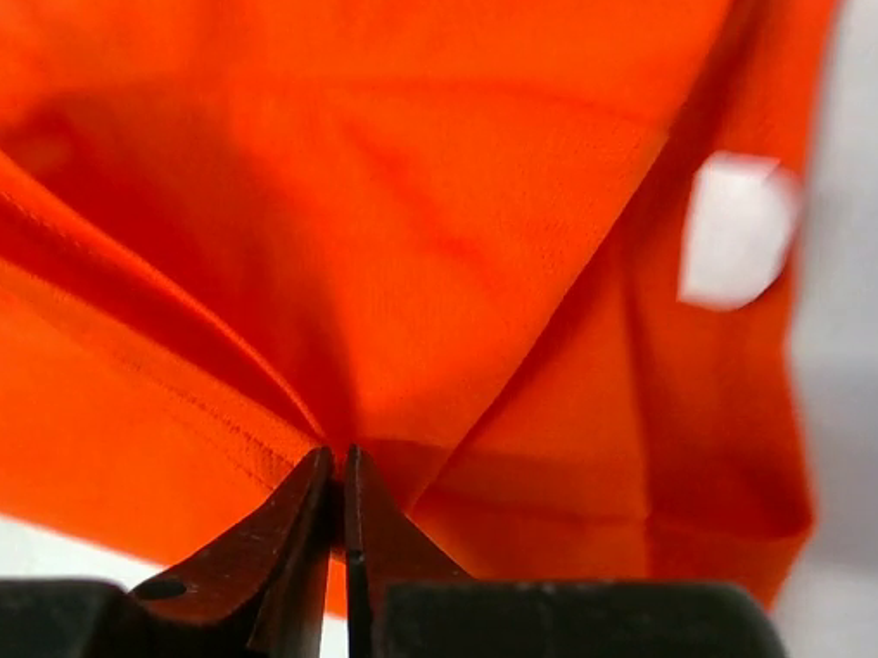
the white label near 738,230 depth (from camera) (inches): 5.1
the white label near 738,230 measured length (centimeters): 2.9
